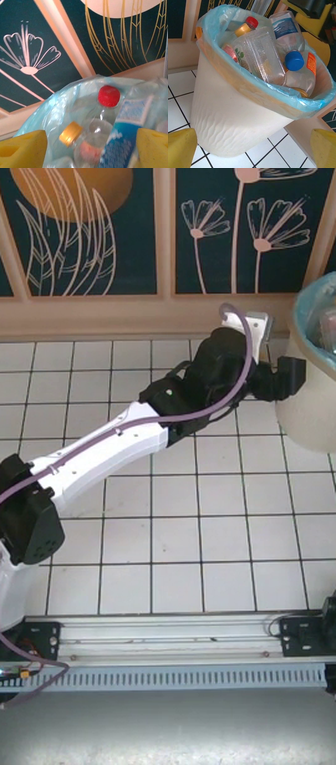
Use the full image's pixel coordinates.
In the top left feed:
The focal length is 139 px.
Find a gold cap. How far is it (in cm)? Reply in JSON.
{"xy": [70, 133], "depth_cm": 17.0}
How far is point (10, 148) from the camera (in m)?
0.071
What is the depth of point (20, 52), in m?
0.328
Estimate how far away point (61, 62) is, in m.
0.367
